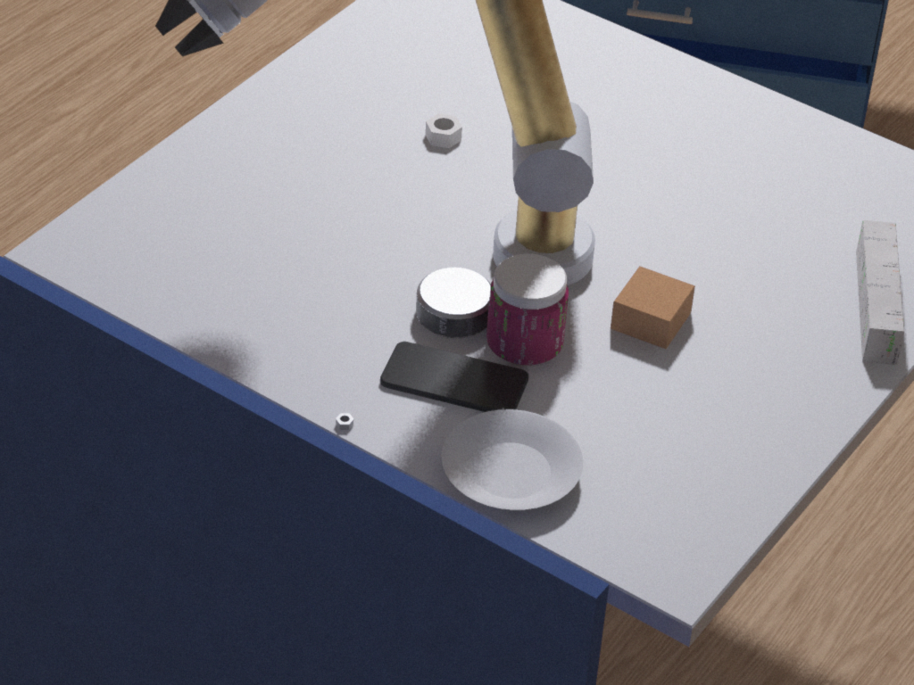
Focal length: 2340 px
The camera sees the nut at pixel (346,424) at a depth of 8.0 feet.
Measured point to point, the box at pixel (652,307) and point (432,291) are 0.8 feet apart.
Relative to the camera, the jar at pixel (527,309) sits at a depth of 8.1 feet.
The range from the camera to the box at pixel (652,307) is 8.3 feet.
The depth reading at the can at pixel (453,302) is 8.3 feet.
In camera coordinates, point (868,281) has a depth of 8.4 feet.
